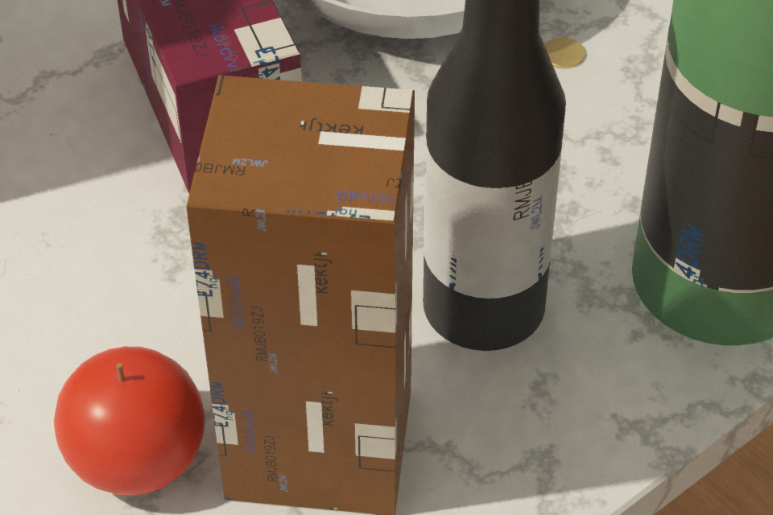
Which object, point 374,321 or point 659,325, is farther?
point 659,325

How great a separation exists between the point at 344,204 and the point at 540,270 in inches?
7.87

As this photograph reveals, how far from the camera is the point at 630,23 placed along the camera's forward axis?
101.6cm

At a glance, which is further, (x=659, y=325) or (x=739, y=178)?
(x=659, y=325)

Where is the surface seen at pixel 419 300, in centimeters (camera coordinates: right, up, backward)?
(1.6, -2.1, -88.7)

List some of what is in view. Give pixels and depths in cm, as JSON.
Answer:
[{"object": "coin", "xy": [564, 52], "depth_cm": 99.8}]

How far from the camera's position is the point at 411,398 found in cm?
84.9

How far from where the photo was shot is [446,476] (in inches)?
32.31

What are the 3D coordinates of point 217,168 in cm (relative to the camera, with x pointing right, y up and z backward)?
(-6.3, 3.3, -67.3)

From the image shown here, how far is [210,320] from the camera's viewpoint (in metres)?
0.71

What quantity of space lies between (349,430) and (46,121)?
0.30 meters

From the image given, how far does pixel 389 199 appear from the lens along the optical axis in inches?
26.10

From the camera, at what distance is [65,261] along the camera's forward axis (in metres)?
0.90

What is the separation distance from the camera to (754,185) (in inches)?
30.82

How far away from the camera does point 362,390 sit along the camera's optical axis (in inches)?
29.01

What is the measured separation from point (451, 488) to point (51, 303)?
22.1 cm

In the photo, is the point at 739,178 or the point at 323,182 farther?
the point at 739,178

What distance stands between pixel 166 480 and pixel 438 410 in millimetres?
134
